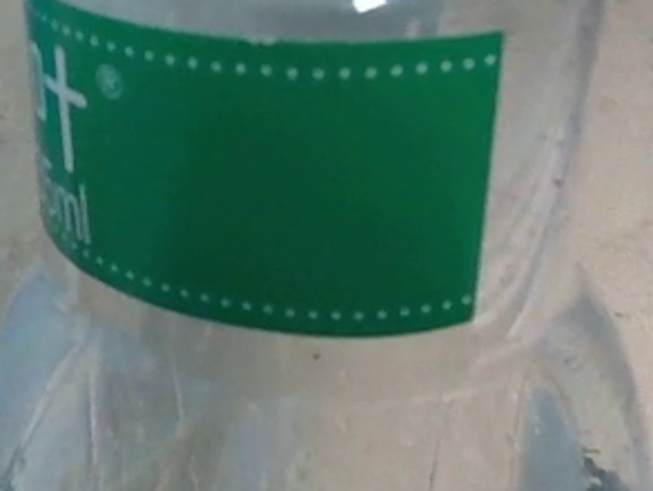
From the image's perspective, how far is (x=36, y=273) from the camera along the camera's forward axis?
12.69 inches

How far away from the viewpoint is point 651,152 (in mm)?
303

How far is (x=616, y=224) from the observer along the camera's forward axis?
0.932 feet

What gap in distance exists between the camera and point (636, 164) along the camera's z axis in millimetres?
301

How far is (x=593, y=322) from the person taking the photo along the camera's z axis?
0.846 feet

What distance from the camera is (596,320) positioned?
0.847 ft
